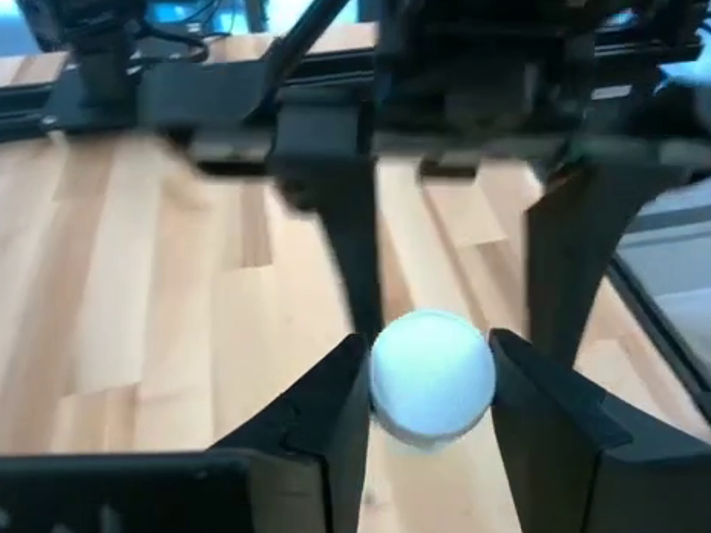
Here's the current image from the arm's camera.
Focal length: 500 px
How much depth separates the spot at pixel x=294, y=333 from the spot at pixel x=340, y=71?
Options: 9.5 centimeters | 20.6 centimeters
20.6 centimeters
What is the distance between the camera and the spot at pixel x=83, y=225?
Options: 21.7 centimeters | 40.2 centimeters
40.2 centimeters
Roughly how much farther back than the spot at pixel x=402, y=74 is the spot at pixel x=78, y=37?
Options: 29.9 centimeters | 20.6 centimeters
29.9 centimeters
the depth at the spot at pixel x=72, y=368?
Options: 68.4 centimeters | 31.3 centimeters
31.3 centimeters
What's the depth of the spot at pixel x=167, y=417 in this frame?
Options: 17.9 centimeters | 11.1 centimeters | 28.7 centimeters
28.7 centimeters
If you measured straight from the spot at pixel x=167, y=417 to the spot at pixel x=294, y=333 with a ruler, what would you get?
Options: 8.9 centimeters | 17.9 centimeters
8.9 centimeters
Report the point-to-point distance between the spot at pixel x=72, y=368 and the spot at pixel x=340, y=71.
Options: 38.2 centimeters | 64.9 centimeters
38.2 centimeters
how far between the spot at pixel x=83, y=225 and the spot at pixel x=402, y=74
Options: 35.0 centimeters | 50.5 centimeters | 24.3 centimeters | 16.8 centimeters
35.0 centimeters
